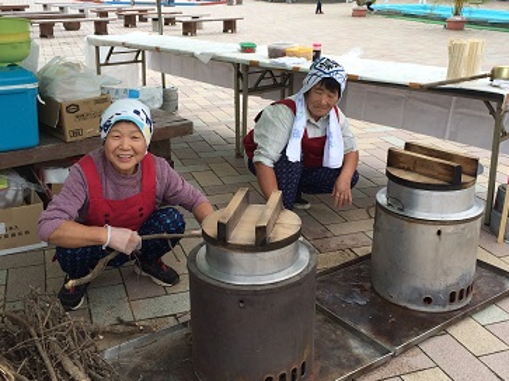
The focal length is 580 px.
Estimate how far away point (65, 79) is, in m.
3.521
